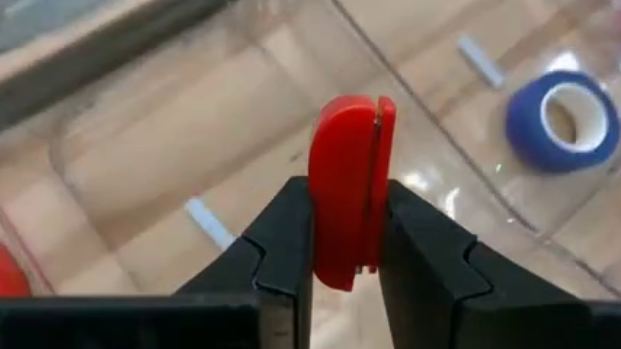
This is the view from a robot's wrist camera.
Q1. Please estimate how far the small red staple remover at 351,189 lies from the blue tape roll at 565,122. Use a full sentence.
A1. Measured in 3D, the distance from the small red staple remover at 351,189 to the blue tape roll at 565,122 is 260 millimetres.

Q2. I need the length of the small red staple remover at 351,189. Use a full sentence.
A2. The longest visible dimension of the small red staple remover at 351,189 is 40 millimetres.

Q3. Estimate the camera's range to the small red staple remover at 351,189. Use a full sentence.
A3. Looking through the camera, the small red staple remover at 351,189 is about 92 millimetres away.

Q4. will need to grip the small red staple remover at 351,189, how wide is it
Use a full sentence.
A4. The small red staple remover at 351,189 has a width of 15 millimetres.

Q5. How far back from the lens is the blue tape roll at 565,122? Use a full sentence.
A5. The blue tape roll at 565,122 sits 298 millimetres from the camera.

